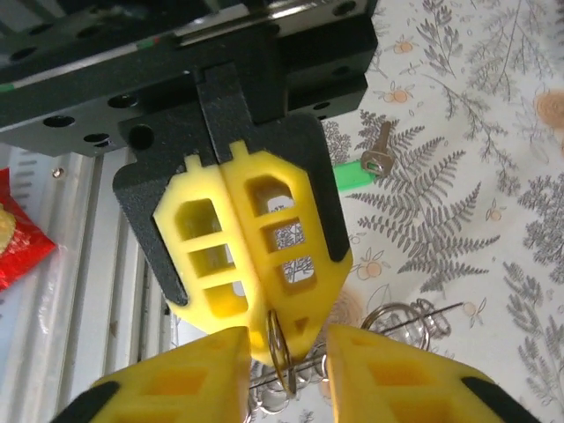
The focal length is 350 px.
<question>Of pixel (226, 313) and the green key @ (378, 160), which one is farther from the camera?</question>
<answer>green key @ (378, 160)</answer>
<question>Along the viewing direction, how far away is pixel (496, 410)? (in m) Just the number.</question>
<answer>0.054</answer>
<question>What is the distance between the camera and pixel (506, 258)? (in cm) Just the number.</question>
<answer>23.9</answer>
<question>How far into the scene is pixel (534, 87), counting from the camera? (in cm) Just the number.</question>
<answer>29.0</answer>
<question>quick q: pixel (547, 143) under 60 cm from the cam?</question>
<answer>yep</answer>
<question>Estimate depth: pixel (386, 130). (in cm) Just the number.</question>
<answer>28.5</answer>
